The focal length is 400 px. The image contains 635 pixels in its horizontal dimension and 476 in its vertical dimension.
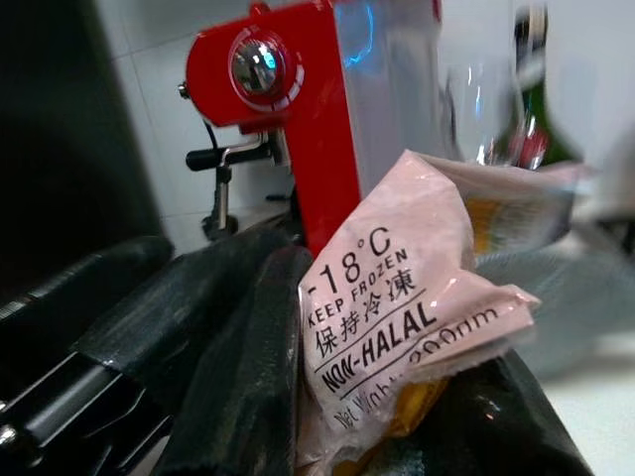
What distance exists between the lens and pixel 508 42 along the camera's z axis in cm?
45.5

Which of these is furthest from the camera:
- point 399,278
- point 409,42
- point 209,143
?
point 209,143

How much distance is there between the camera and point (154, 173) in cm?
73.4

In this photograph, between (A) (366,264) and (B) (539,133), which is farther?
(B) (539,133)

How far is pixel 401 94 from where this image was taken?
35.0 centimetres

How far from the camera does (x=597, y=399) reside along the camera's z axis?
0.222 metres

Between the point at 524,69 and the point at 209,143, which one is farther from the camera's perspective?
the point at 209,143

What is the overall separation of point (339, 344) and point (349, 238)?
0.057 ft

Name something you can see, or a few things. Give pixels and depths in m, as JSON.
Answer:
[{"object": "pink frozen-food packet", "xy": [398, 327], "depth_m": 0.058}]

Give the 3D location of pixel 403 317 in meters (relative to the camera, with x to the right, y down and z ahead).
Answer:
(0.013, 0.012, 0.058)

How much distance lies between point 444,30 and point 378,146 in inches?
8.57

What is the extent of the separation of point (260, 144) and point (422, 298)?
0.423 metres

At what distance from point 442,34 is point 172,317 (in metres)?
0.504

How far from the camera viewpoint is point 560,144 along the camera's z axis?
1.305ft

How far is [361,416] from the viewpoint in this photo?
6.1cm

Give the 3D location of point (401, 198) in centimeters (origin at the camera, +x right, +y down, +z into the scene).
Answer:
(1.5, -0.6, 6.6)

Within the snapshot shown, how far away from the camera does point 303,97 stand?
354 millimetres

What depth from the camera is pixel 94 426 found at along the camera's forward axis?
6.6cm
